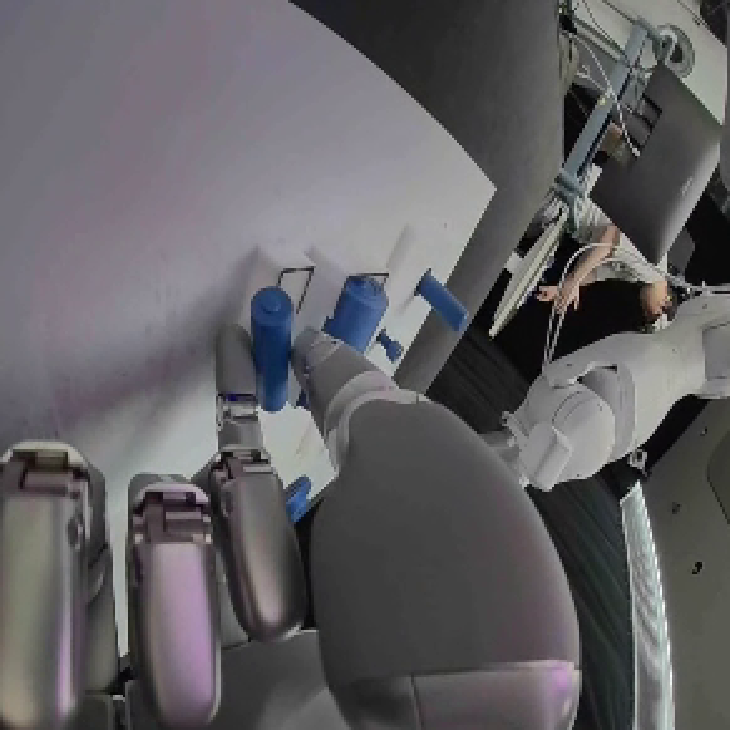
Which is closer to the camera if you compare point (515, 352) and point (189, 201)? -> point (189, 201)
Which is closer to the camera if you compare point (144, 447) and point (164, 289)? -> point (164, 289)
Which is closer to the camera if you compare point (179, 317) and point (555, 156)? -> point (179, 317)
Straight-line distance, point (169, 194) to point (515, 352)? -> 2779 mm
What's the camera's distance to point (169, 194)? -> 79 mm
